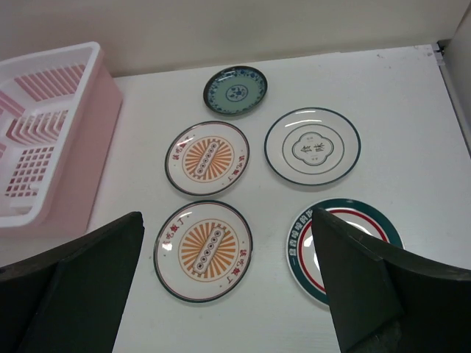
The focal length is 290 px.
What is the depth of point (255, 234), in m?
0.51
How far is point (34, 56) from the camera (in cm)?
65.9
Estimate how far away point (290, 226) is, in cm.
50.2
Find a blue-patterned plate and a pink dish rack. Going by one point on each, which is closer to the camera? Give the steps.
Blue-patterned plate: pixel (232, 92), depth: about 68.1 cm
Pink dish rack: pixel (61, 98), depth: about 75.7 cm
Compare the depths: 68.1 < 75.7
Closer: blue-patterned plate
